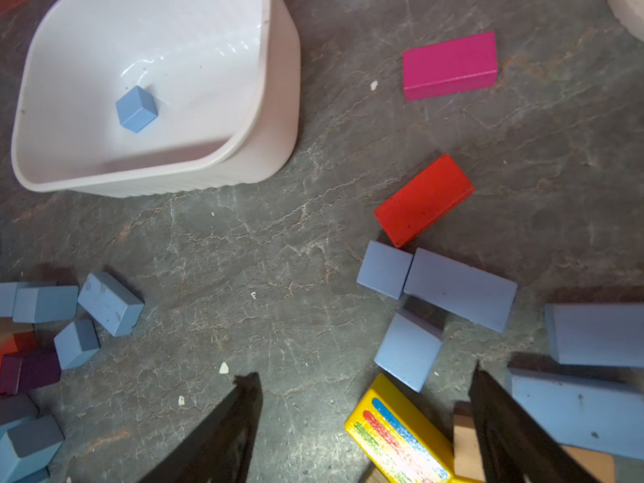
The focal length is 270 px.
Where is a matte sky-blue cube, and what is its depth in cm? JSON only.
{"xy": [412, 343], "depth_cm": 15.4}
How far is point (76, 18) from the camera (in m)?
0.240
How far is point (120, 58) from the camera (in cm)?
27.7
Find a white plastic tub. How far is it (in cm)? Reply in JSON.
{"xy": [213, 56], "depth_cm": 25.9}
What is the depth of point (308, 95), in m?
0.228
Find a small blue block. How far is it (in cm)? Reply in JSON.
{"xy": [135, 106], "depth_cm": 25.9}
